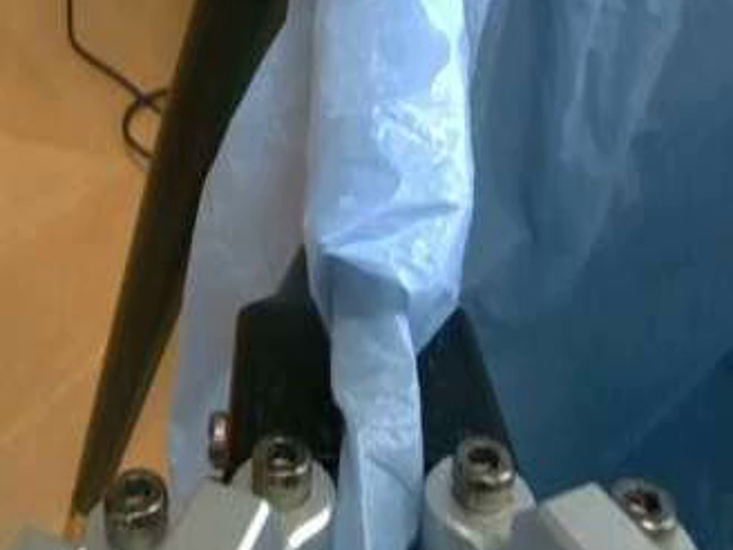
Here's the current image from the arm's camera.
[request] Depth of the puffy light-blue bag seen at x=689, y=79 from the viewer?
[reply] 20.0 centimetres
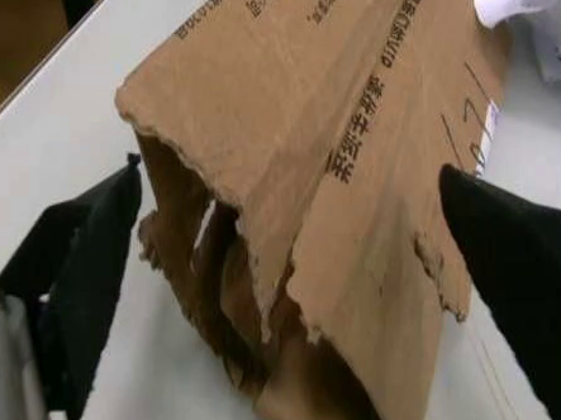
[request] Depth of the cardboard seen at x=341, y=125 from the viewer?
[reply] 12.9 centimetres
